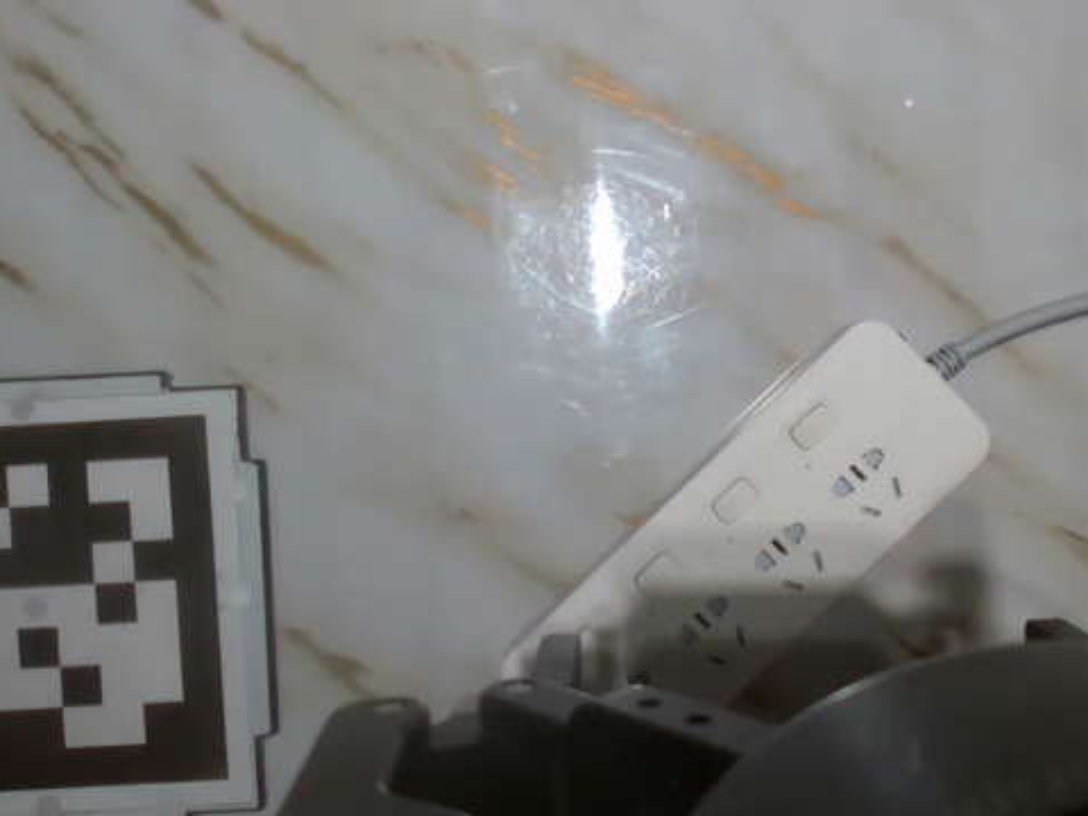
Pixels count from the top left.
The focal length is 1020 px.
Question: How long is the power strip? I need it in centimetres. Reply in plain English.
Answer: Physically, the power strip is about 17.9 centimeters in length.

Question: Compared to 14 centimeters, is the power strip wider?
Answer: Nope

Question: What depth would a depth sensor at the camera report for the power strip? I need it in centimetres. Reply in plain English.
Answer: The depth of the power strip is 40.4 centimeters.

